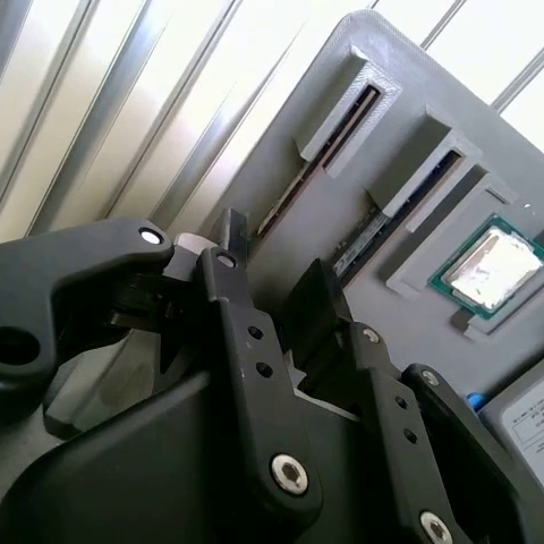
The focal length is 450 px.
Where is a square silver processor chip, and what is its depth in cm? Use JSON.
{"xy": [499, 263], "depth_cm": 18.1}
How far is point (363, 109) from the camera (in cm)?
14.2
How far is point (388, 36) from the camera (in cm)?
15.2
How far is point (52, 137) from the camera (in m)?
0.173
